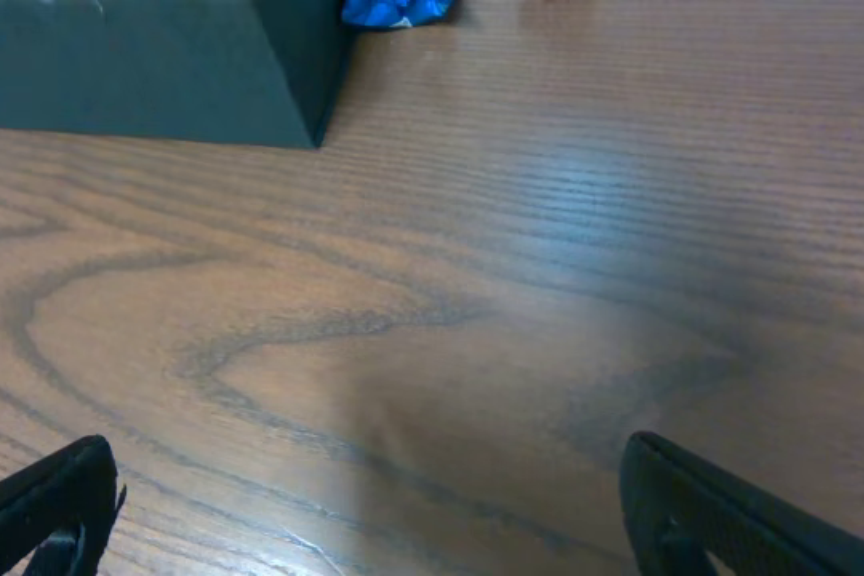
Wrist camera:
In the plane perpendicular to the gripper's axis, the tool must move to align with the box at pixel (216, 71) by 5.5 centimetres left and 6.4 centimetres up.
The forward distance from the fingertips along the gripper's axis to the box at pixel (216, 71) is 14.0 centimetres.
